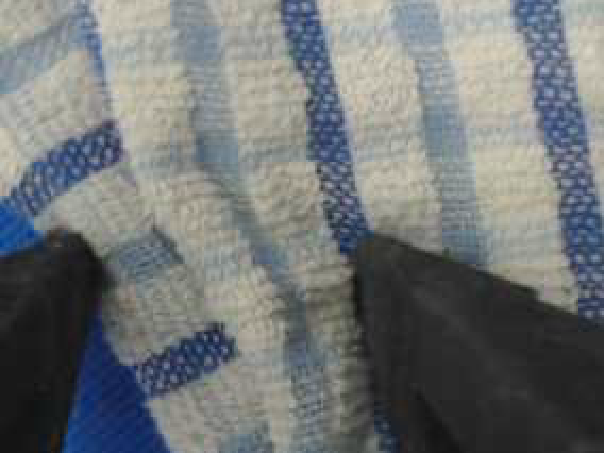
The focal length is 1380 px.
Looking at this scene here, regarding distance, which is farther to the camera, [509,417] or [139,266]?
[139,266]

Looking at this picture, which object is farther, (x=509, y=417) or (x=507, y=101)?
(x=507, y=101)

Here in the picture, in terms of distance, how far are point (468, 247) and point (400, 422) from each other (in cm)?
2.5

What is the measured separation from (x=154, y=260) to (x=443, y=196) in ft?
0.108

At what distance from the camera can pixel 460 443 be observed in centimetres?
11.7

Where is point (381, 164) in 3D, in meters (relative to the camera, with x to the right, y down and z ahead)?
(0.009, -0.007, 0.155)

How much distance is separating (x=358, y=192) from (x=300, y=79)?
0.014 meters

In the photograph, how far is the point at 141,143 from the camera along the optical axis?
150 mm

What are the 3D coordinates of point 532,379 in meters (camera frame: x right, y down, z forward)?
(0.017, 0.011, 0.102)

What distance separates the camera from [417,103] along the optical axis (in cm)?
15.5

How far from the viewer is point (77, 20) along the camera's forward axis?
151mm

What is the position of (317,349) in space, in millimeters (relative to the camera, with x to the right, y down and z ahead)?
(2, 14, 156)

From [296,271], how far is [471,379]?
0.046 meters

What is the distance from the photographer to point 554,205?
0.155 m

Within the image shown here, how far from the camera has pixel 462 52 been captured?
0.155 metres

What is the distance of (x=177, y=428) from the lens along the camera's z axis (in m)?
0.158

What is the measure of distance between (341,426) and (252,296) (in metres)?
0.019

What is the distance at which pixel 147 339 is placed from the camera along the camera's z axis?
0.512ft

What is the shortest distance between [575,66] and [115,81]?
51 millimetres

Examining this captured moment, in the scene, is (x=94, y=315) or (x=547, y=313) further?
(x=94, y=315)

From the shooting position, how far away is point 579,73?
0.510ft
